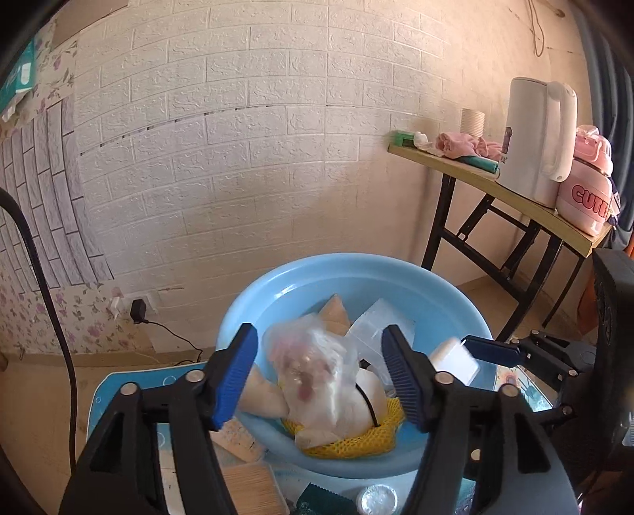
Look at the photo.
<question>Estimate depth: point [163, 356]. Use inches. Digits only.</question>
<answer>30.5</answer>
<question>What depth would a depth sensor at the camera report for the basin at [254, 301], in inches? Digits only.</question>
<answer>9.5</answer>
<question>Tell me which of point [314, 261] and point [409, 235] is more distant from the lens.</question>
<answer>point [409, 235]</answer>
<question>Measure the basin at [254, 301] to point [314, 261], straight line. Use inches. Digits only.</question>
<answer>3.6</answer>
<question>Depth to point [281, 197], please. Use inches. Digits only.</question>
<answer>24.4</answer>
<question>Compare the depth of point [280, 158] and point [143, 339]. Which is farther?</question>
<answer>point [143, 339]</answer>
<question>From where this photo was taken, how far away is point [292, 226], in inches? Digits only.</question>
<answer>26.6</answer>
